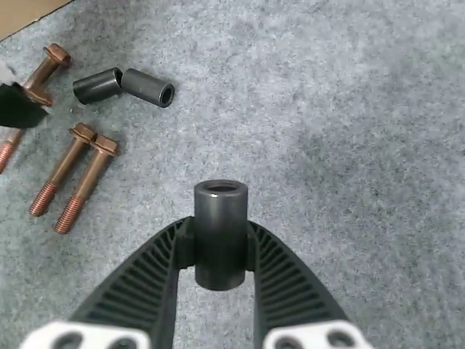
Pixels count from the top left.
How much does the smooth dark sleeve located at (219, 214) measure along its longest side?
The maximum extent of the smooth dark sleeve located at (219, 214) is roughly 1.6 inches.
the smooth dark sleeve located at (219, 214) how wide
For the smooth dark sleeve located at (219, 214), the width is 0.8 inches.
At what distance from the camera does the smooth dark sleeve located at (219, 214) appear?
Relative to the camera, the smooth dark sleeve located at (219, 214) sits at a depth of 4.5 inches.
